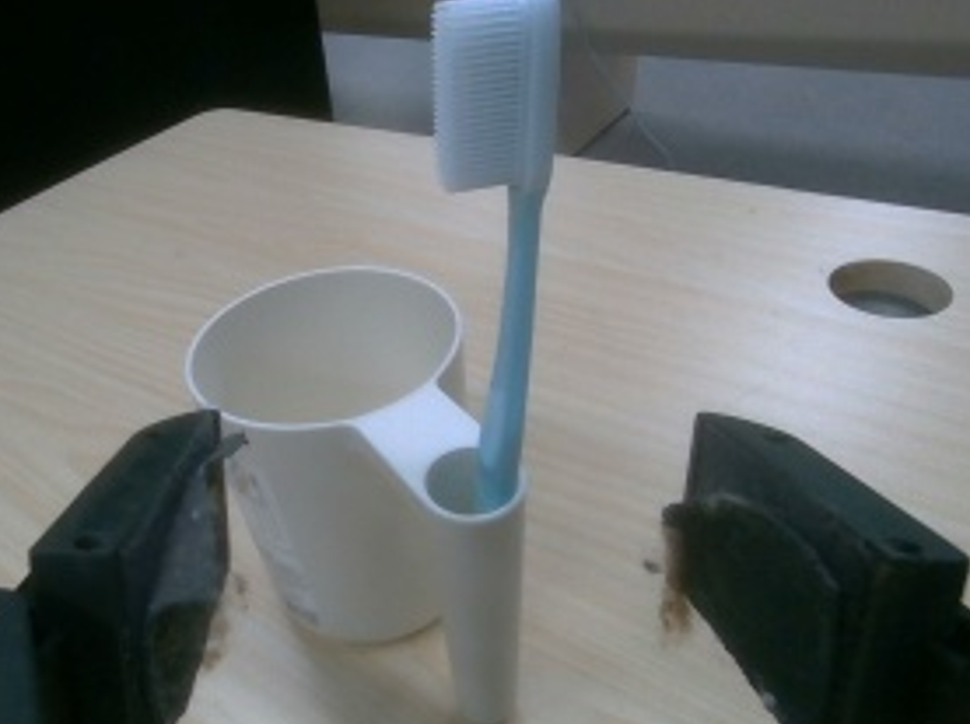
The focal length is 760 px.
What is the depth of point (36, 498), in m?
0.318
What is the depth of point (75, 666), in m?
0.068
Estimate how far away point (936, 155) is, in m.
1.649
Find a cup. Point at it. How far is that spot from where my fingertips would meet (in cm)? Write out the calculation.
Where the fingertips would meet: at (443, 453), depth ~ 11.2 cm
Cup: at (327, 362), depth ~ 24.4 cm
Forward = object depth - fingertip depth = 24.4 - 11.2 = 13.2 cm
Right of the fingertips ~ -2.7 cm
Down from the fingertips ~ -2.1 cm
Distance = sqrt(forward**2 + right**2 + down**2) = sqrt(13.2**2 + (-2.7)**2 + (-2.1)**2) = 13.6 cm
